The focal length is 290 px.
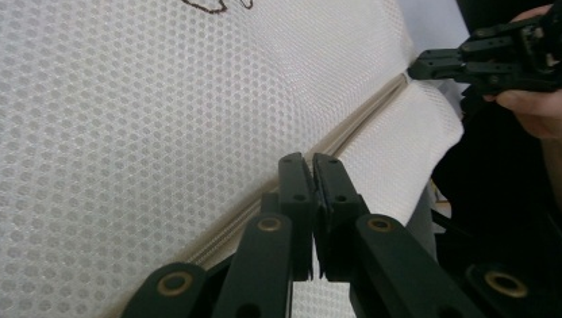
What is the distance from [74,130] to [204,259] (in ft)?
0.215

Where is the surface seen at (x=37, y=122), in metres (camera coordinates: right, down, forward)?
(-0.082, -0.012, 0.097)

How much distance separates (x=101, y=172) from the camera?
10.6 centimetres

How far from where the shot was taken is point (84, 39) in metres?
0.110

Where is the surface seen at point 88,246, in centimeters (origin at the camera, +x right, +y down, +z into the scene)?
(-6.6, 3.0, 10.0)

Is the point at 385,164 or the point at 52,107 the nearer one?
the point at 52,107

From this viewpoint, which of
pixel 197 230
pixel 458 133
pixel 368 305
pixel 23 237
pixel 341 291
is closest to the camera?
pixel 368 305

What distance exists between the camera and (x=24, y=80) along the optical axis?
0.317 feet

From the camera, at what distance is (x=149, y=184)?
0.115 m

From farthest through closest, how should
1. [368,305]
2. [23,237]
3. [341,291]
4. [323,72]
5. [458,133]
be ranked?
[458,133]
[323,72]
[341,291]
[23,237]
[368,305]

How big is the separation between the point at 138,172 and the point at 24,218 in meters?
0.036

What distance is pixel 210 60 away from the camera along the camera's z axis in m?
0.142

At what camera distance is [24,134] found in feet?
0.310

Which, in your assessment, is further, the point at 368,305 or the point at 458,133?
the point at 458,133

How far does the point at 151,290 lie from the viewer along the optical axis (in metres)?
0.054

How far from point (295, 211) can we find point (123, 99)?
84mm

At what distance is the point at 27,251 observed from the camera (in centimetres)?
9.0

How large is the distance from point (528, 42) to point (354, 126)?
177 mm

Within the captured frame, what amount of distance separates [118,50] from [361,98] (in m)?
0.161

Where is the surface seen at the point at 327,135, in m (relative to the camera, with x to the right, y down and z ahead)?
(0.029, -0.015, 0.186)

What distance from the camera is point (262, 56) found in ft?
0.540

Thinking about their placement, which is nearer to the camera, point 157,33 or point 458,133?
point 157,33
